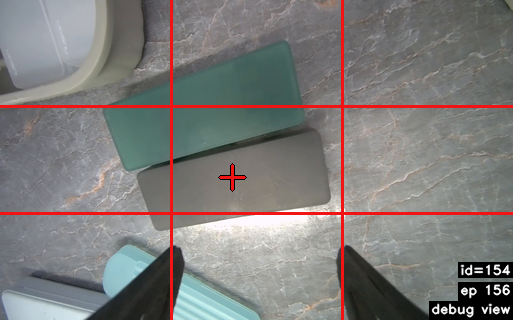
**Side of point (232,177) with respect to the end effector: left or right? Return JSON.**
{"value": "left"}

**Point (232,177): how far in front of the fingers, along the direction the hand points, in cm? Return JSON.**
{"value_cm": 8.5}

